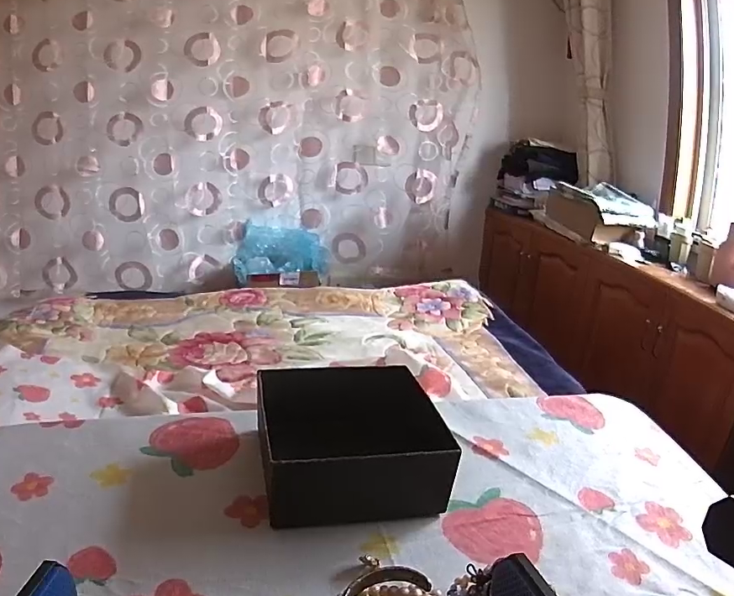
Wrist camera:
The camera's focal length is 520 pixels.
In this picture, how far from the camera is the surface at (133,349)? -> 1.18 meters
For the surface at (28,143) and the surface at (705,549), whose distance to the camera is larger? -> the surface at (28,143)
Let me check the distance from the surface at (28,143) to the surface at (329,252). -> 1.39 meters
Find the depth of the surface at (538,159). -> 2.19 meters
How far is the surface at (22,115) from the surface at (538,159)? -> 2.18 meters
